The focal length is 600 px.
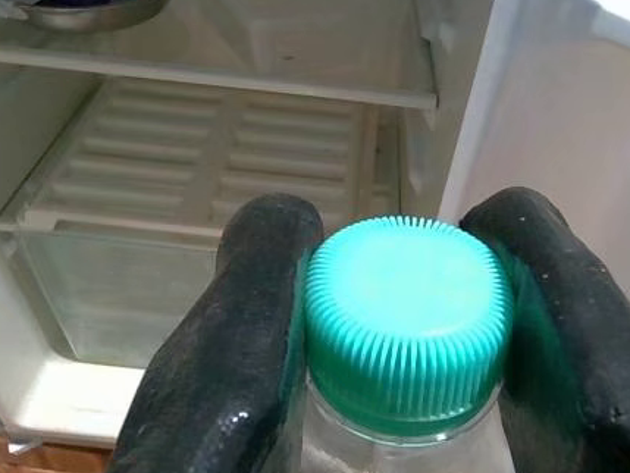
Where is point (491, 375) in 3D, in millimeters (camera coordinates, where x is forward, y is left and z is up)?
(77, -23, -18)

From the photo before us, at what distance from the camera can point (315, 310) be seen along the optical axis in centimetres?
7.7

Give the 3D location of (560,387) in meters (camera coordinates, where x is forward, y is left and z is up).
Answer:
(0.063, -0.026, -0.016)

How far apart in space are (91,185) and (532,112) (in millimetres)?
479

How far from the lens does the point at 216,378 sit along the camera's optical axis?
0.197 ft

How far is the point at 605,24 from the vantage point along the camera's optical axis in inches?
6.07

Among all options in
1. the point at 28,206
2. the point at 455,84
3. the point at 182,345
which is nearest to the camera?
the point at 182,345

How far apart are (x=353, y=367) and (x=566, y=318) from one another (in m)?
0.026

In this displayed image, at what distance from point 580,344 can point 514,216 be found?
26 millimetres

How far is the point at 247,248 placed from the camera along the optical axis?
3.02 inches

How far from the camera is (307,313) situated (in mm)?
78

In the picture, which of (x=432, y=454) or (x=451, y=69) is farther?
(x=451, y=69)

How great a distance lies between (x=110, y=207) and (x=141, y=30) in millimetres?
166

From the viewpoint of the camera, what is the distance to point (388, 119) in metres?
0.686

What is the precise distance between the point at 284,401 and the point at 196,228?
0.494 metres

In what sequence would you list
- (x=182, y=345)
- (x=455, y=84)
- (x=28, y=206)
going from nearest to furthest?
(x=182, y=345) → (x=455, y=84) → (x=28, y=206)

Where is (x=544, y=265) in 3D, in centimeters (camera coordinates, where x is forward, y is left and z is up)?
(7.2, -2.9, -0.4)

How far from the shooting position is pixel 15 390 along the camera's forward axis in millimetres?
658

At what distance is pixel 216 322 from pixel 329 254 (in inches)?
0.91

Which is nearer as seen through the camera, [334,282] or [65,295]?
[334,282]

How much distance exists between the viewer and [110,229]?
21.72 inches

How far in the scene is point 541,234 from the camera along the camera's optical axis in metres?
0.078

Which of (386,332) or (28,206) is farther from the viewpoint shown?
(28,206)
